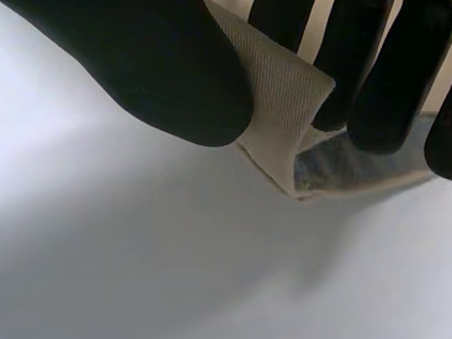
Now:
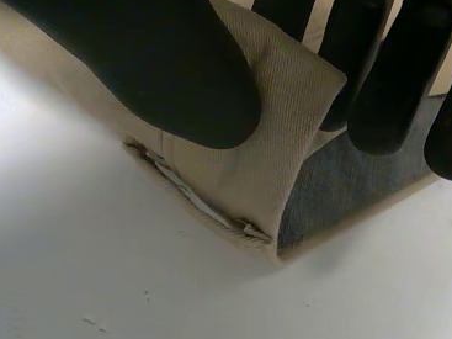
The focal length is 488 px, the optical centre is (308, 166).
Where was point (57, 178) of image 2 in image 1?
out of view
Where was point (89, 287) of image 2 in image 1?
out of view
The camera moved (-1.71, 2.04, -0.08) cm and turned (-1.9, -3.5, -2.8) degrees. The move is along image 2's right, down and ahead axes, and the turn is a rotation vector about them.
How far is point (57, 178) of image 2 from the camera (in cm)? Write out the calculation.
Same point in image 1: out of view, so can't triangulate
Depth ~ 15.2 cm
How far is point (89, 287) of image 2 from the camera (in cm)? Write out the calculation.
Same point in image 1: out of view, so can't triangulate
Depth ~ 14.3 cm
